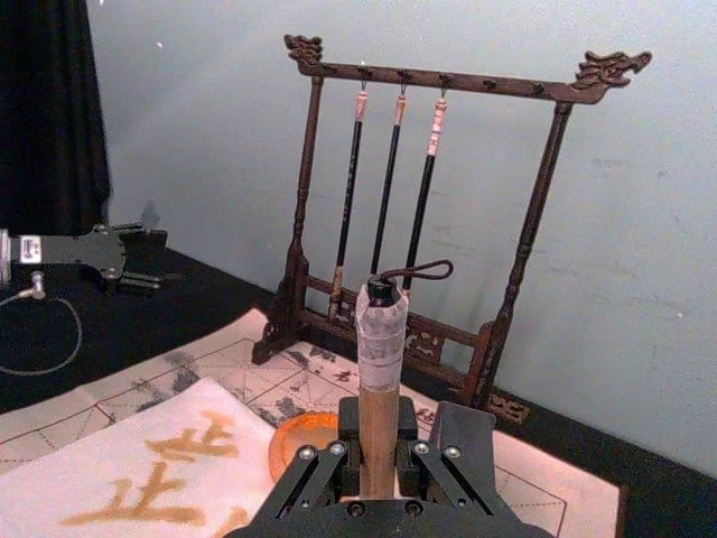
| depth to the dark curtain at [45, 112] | 0.87 metres. |
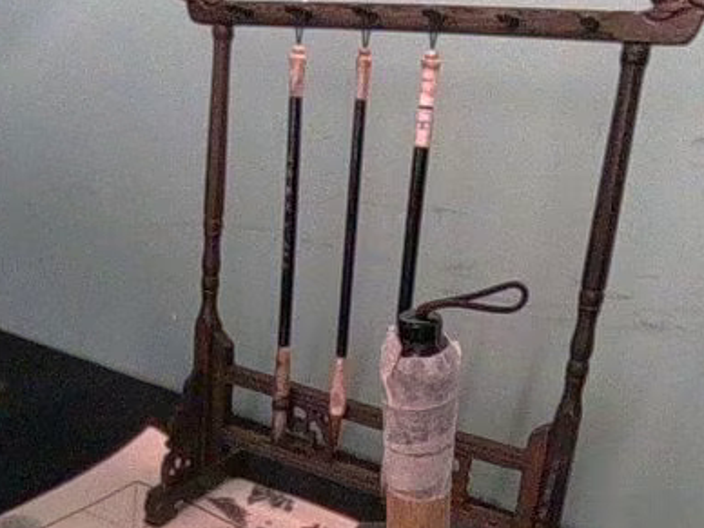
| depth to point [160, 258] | 0.70 metres. |
